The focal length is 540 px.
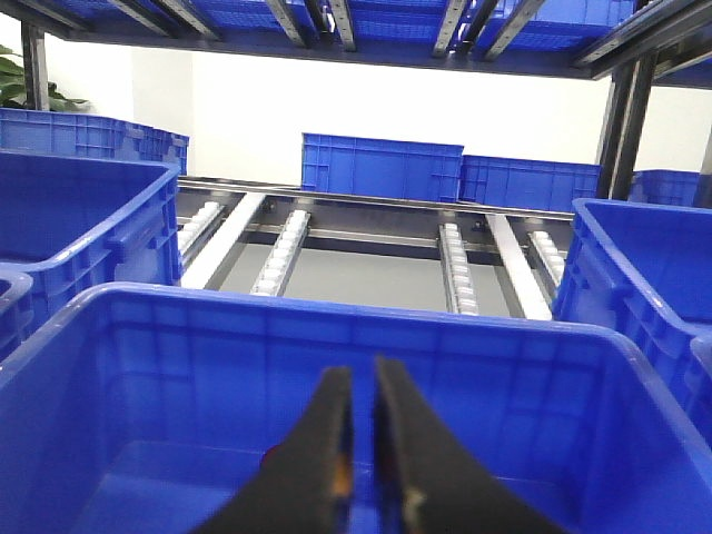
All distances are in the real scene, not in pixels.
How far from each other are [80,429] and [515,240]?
720mm

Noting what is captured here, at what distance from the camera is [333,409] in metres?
0.09

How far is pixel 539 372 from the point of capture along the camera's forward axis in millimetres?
434

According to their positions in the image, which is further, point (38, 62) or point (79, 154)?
point (38, 62)

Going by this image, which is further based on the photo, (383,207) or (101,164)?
(383,207)

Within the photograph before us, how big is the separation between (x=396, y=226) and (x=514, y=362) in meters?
0.65

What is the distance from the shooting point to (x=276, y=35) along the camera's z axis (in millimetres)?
1779

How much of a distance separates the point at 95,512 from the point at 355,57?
5.299 feet

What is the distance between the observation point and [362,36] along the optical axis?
172.9 cm

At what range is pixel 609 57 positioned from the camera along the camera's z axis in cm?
162.9

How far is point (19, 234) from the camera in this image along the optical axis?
0.78 metres

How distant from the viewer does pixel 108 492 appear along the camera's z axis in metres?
0.45

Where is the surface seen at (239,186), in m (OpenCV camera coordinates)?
(-0.241, -0.139, 1.090)

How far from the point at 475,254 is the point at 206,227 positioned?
0.50m

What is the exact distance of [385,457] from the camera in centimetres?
9.6

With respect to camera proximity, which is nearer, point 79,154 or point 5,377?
point 5,377

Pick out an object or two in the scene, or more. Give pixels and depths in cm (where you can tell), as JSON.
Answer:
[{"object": "box", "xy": [334, 309], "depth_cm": 42.6}, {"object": "red button", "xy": [270, 453]}]

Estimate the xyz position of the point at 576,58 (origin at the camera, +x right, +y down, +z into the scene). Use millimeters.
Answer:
(670, -611, 1702)
